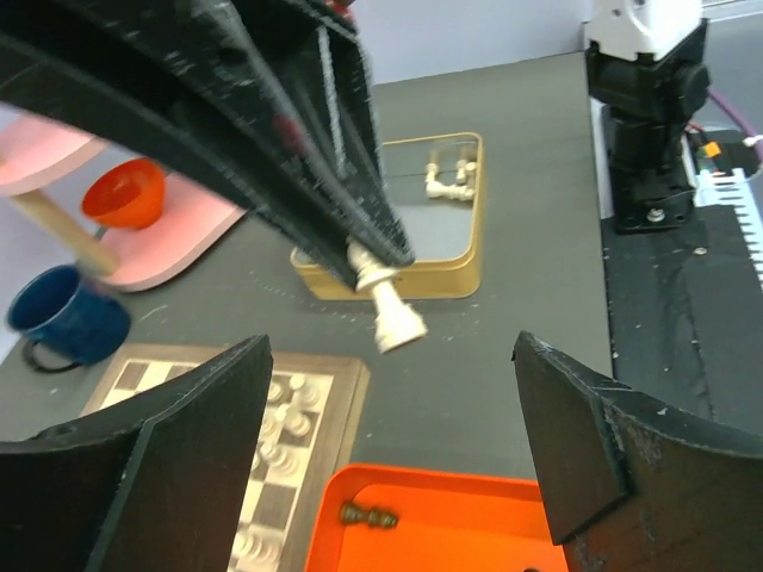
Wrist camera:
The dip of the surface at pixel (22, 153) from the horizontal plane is 2°.
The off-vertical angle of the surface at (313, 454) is 88°.
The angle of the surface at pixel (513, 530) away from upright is 86°.
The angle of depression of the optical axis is 49°.
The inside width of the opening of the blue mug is 8.0 cm.
